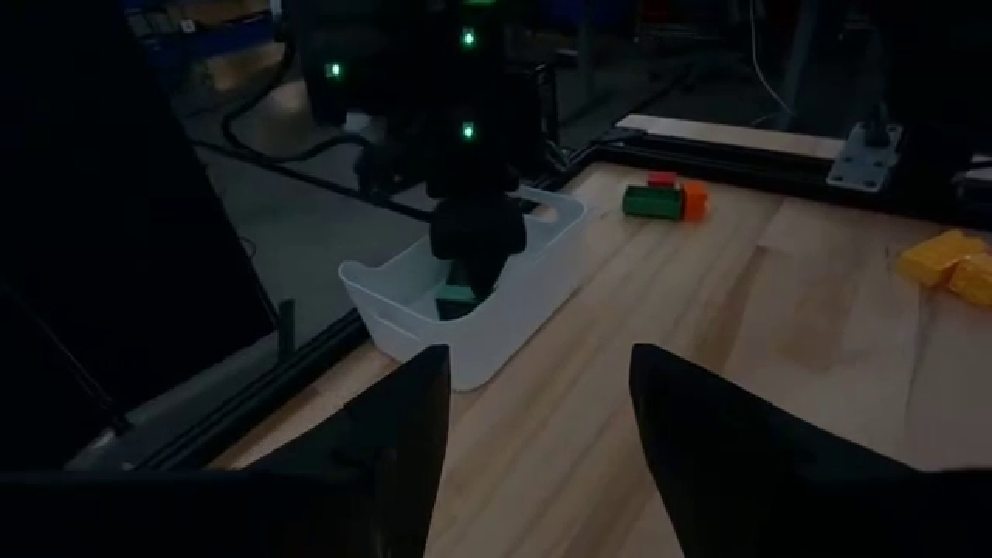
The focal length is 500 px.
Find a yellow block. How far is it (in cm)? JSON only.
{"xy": [927, 262], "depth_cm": 42.8}
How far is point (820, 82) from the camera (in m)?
3.144
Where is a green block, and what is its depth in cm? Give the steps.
Location: (648, 202)
Edges: (623, 200), (682, 205)
Size in pixels = sqrt((682 - 623)^2 + (205 - 200)^2) = 59 px
Real size ≈ 6.4 cm
Depth = focal length * real size / size in pixels = 500 * 6.4 / 59 = 54.2 cm
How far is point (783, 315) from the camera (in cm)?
42.5
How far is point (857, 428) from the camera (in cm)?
33.1
